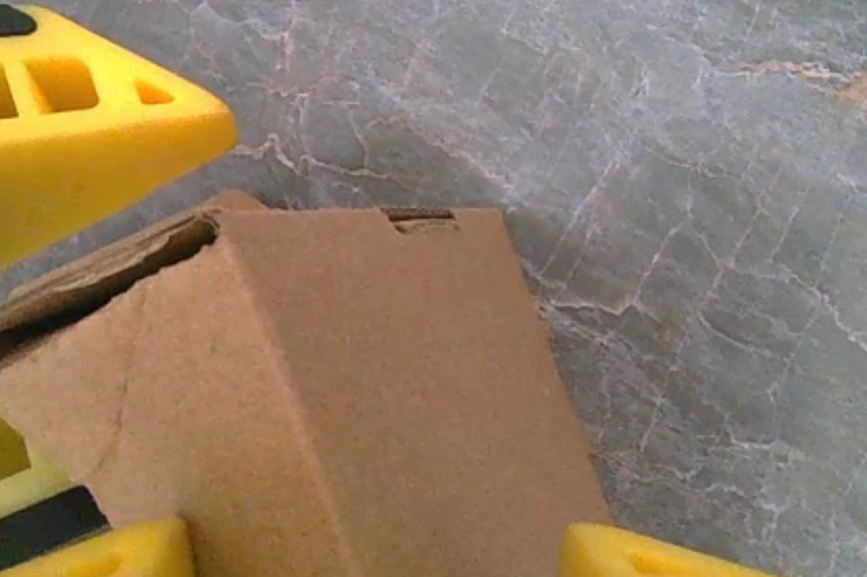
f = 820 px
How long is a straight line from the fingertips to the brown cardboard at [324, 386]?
0.9 in
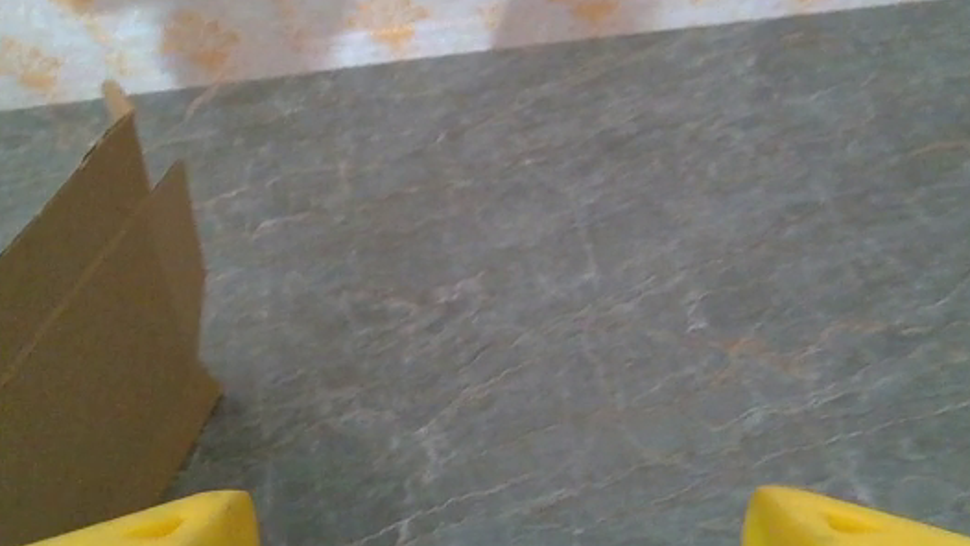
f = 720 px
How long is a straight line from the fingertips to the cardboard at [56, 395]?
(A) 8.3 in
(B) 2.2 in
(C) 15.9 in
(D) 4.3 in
(A) 8.3 in
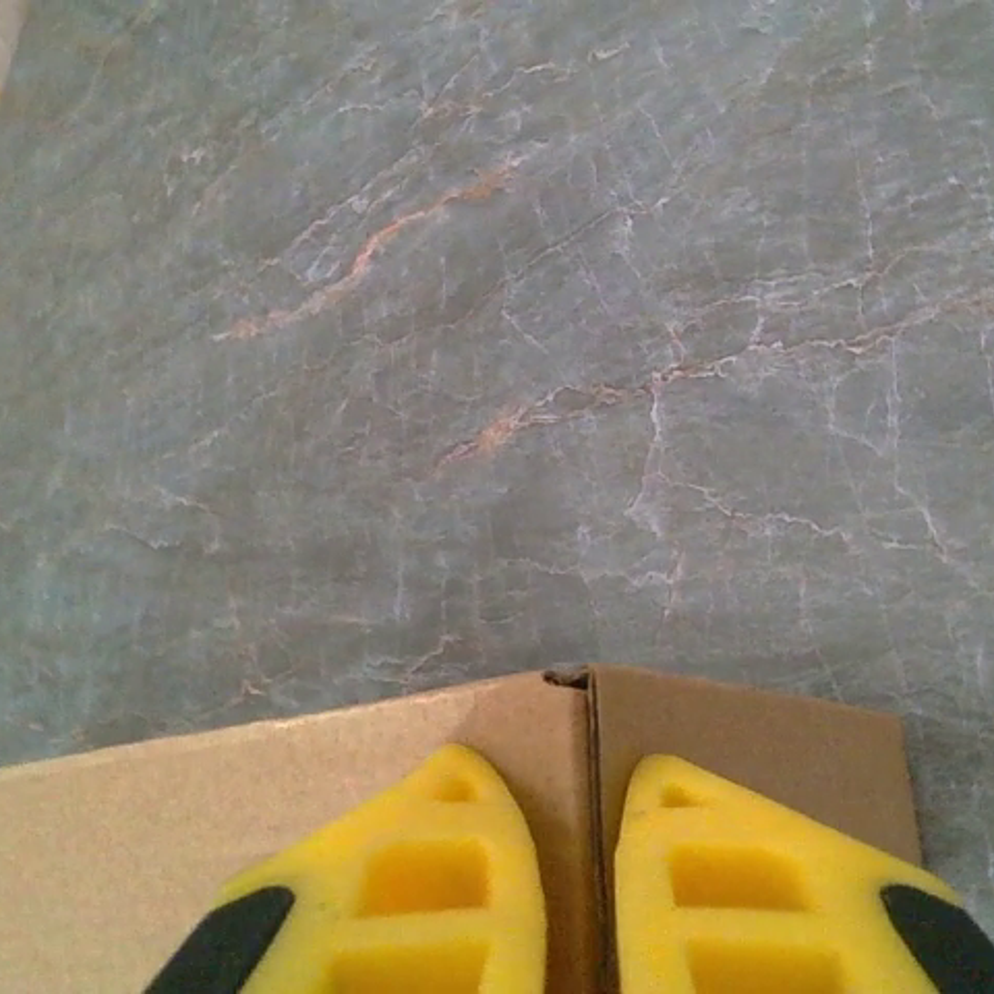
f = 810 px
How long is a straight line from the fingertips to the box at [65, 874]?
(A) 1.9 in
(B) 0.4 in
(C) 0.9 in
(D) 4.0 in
(D) 4.0 in
